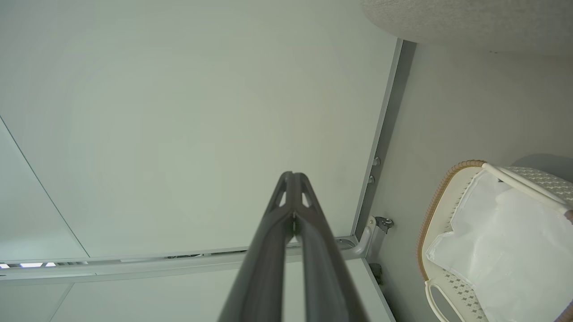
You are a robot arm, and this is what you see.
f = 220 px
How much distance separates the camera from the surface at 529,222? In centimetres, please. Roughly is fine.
34 cm, roughly.
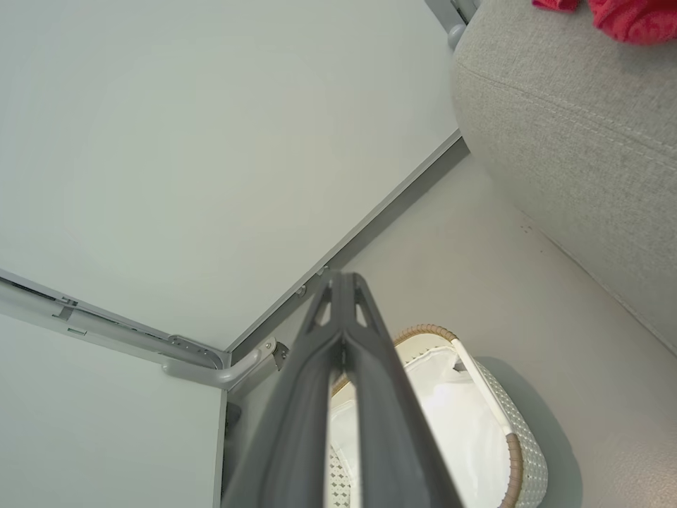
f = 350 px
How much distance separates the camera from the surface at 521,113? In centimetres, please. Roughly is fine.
28 cm, roughly.
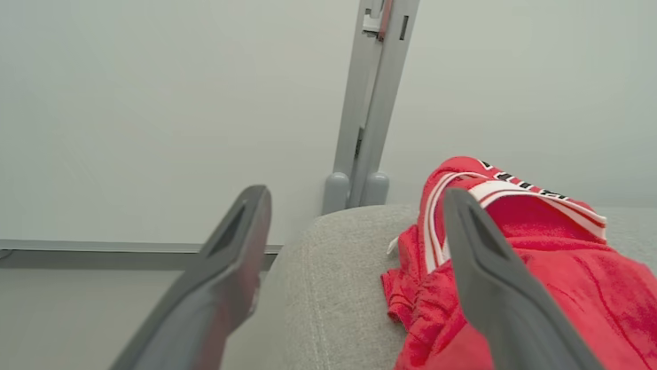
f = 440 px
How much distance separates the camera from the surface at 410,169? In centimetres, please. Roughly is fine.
75 cm, roughly.
